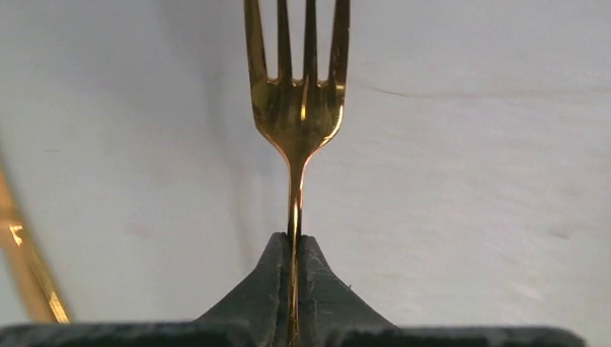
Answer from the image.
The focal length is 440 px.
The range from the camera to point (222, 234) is 18.0 cm.
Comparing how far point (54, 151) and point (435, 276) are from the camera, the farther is point (435, 276).
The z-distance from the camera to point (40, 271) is 18.8 cm.
